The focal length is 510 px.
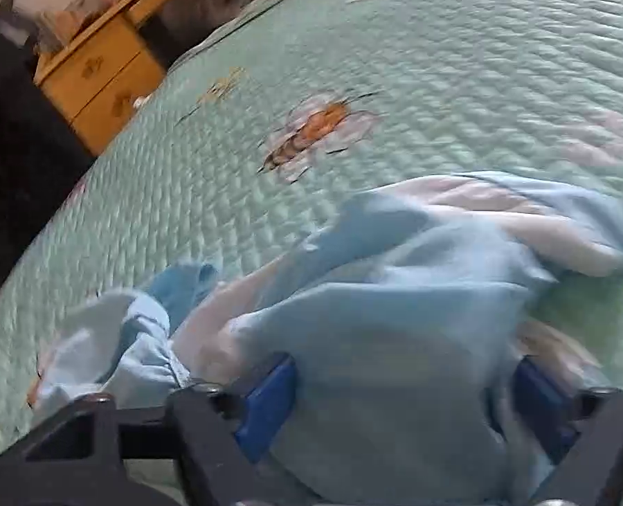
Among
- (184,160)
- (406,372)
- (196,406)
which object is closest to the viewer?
(196,406)

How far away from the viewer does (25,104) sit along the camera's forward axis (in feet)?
2.931

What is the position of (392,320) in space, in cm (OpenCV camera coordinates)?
(2.1, 1.8, 13.6)

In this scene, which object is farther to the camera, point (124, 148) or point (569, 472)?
point (124, 148)

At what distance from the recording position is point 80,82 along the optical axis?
148.2cm

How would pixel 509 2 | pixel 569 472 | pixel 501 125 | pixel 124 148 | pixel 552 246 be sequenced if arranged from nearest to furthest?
pixel 569 472 < pixel 552 246 < pixel 501 125 < pixel 509 2 < pixel 124 148

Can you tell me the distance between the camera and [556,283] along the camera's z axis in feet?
0.601

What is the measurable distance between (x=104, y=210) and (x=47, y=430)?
0.651 meters

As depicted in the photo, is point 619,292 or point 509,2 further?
point 509,2

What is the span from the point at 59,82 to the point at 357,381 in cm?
162.4

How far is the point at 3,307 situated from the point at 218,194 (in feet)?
1.519

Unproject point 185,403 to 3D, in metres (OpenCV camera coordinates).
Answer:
(-0.025, 0.028, 0.094)

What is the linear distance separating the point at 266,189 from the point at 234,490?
0.371m

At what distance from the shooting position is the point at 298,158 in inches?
17.05

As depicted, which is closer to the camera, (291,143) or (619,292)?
(619,292)

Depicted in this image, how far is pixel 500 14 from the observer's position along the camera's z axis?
0.424 meters

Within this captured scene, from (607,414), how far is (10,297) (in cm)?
81.9

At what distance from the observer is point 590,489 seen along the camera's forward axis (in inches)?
2.26

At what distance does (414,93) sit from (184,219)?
9.46 inches

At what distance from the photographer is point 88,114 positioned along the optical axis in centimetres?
150.8

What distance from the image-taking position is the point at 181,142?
0.676 meters

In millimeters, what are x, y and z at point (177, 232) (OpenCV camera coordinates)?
(-126, -19, 474)

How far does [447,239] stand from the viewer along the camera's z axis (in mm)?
158
